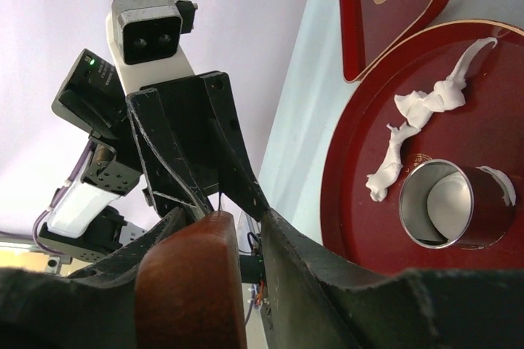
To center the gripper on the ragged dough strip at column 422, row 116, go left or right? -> Right for the ragged dough strip at column 422, row 116.
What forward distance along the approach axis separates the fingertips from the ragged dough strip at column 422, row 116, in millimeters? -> 155 millimeters along the approach axis.
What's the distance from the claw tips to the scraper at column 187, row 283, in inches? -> 3.1 inches from the fingertips.
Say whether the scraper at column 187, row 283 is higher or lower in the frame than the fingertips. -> The scraper at column 187, row 283 is lower in the frame.
